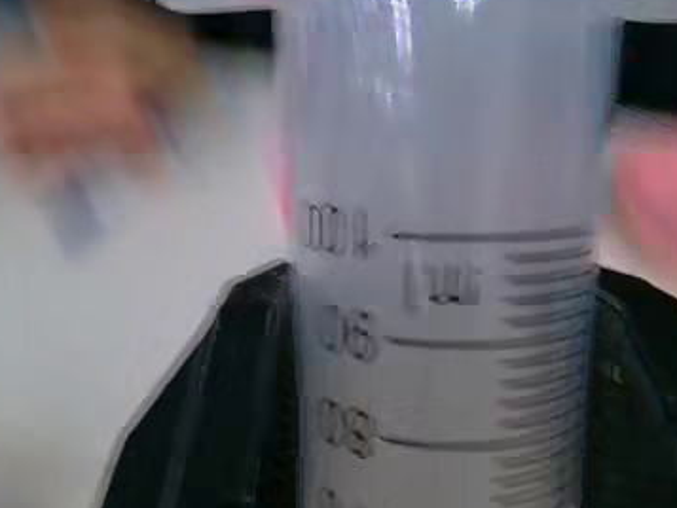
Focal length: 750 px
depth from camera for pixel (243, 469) ~6.1 centimeters
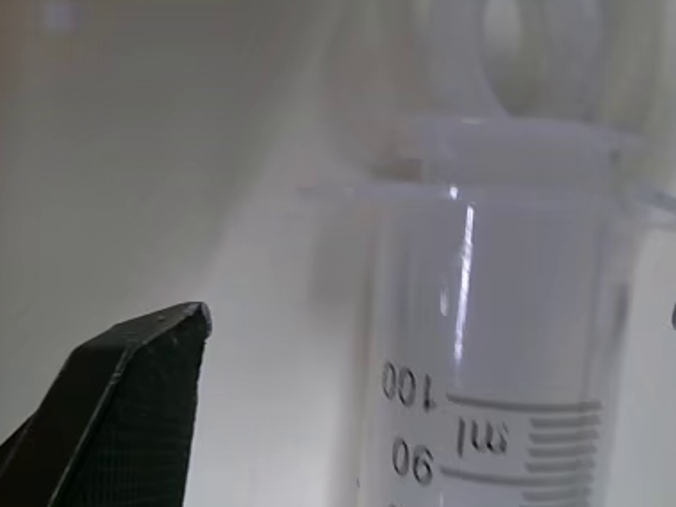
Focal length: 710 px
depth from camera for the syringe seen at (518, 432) ~10.4 centimeters
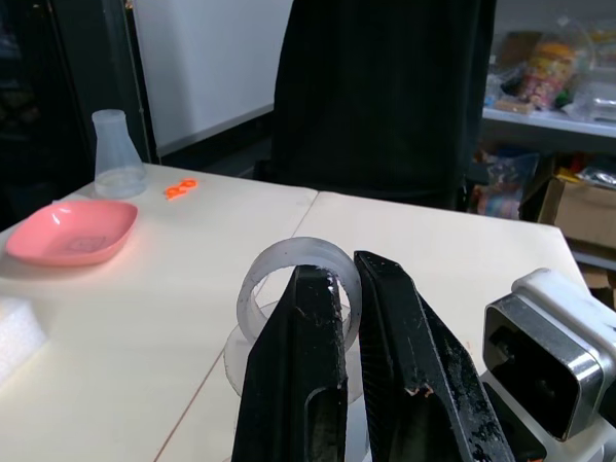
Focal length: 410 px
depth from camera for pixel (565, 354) ~12.5 centimeters
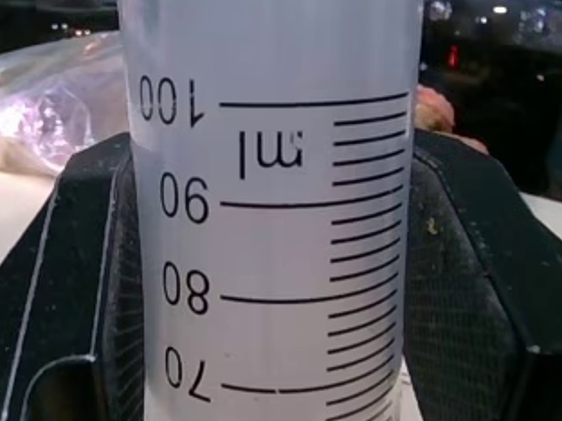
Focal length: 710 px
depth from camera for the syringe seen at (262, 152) ~7.0 centimeters
